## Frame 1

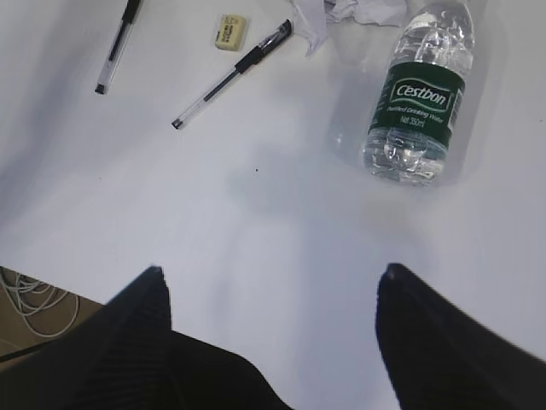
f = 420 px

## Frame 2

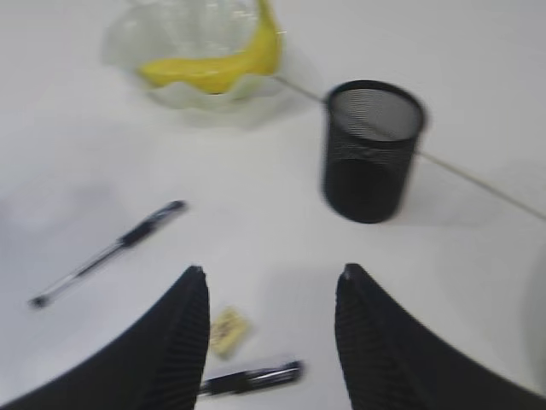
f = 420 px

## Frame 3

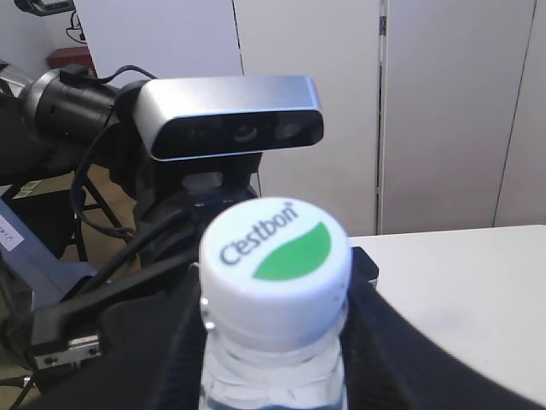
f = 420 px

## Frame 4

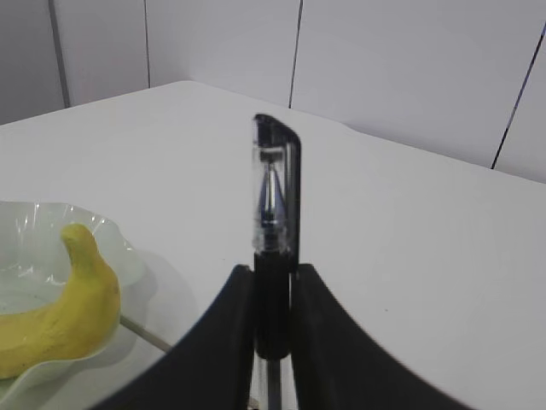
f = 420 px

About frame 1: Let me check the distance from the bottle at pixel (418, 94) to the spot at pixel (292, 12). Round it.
roughly 7 inches
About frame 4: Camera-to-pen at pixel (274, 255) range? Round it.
roughly 4 inches
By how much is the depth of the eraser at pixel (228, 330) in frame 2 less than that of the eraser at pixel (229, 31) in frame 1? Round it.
4 inches
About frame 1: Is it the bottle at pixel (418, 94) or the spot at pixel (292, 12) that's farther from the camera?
the spot at pixel (292, 12)
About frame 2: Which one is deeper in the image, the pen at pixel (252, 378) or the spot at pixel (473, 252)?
the spot at pixel (473, 252)
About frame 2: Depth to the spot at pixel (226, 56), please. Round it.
roughly 19 inches
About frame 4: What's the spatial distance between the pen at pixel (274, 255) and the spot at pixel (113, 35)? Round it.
roughly 46 inches
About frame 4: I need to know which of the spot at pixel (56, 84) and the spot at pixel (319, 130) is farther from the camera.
the spot at pixel (56, 84)
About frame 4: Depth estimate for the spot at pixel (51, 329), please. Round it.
roughly 10 inches
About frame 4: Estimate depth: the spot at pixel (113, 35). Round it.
roughly 44 inches
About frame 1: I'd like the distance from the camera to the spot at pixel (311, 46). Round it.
roughly 15 inches
